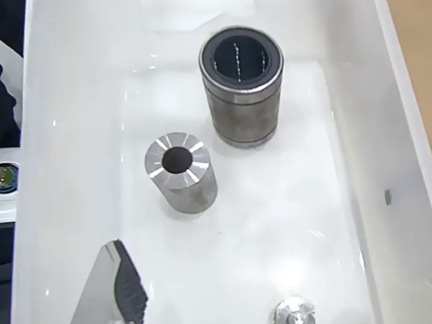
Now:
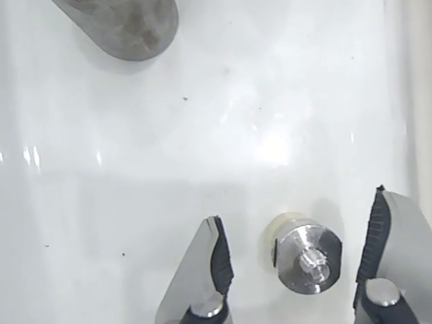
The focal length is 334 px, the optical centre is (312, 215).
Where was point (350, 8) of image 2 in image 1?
[316, 175]
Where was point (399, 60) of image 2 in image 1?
[349, 201]
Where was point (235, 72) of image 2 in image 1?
[250, 216]
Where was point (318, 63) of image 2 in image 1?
[299, 207]
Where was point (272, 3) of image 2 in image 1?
[270, 177]
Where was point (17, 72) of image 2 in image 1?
[124, 223]
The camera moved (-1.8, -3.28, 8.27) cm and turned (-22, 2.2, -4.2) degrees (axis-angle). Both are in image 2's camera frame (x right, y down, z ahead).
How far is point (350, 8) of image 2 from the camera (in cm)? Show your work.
In image 1: (316, 175)
Lens distortion: small
Without the rotation = (316, 175) rotated by (22, -2.2, 4.2) degrees = (311, 31)
Shift in x = 311 − 350 = -39 px
Pixels from centre = 311 − 312 = -1 px
Depth = (focal length × move right − pixels from centre × move ahead) / shift = (334 × (-1.8) − (-1) × 8.27) / (-39) = (-601.2 − (-8.27)) / (-39) = -592.93 / (-39) = 15.2 cm
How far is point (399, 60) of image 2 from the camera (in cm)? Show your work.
In image 1: (349, 201)
Lens distortion: small
Without the rotation = (349, 201) rotated by (22, -2.2, 4.2) degrees = (345, 67)
Shift in x = 345 − 399 = -54 px
Pixels from centre = 345 − 312 = 33 px
Depth = (focal length × move right − pixels from centre × move ahead) / shift = (334 × (-1.8) − 33 × 8.27) / (-54) = (-601.2 − 272.91) / (-54) = -874.11 / (-54) = 16.2 cm
